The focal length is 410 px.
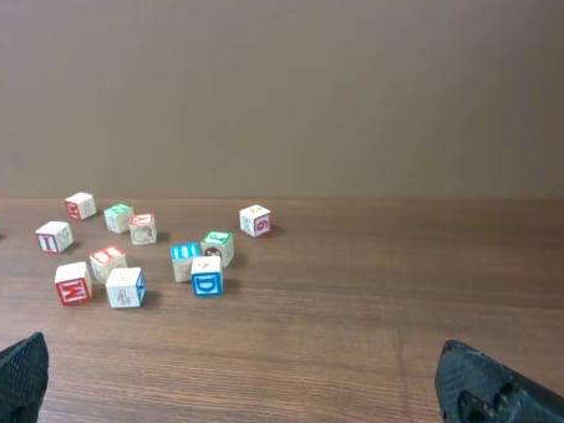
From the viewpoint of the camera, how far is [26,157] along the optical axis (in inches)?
24.96

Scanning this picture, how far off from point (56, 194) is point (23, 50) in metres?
0.23

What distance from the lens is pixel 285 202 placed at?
62.9 cm

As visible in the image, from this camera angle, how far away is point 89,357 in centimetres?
33.9

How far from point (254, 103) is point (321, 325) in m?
0.34

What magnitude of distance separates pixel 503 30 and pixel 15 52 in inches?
26.26

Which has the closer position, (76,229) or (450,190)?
(76,229)

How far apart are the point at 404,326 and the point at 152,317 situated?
0.24 meters

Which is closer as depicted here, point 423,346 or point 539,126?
point 423,346

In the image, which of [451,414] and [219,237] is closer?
[451,414]

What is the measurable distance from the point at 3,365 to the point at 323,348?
306 millimetres

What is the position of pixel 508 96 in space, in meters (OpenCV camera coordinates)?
(0.295, -0.151, 0.557)

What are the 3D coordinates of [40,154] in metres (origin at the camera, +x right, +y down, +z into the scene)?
(-0.400, -0.094, 0.630)

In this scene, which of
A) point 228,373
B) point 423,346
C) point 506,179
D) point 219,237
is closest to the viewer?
point 228,373

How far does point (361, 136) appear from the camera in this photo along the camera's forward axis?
0.59 meters

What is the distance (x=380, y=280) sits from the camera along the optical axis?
0.44 meters

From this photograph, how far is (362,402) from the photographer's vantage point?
303 millimetres

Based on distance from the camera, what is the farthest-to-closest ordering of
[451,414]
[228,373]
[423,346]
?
[423,346] → [228,373] → [451,414]

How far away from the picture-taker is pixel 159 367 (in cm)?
33.0

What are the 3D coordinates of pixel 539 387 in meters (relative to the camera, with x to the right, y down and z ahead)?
(0.045, 0.031, 0.074)

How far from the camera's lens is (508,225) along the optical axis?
0.55 m

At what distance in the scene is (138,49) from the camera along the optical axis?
0.55 metres

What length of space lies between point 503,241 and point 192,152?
17.21 inches
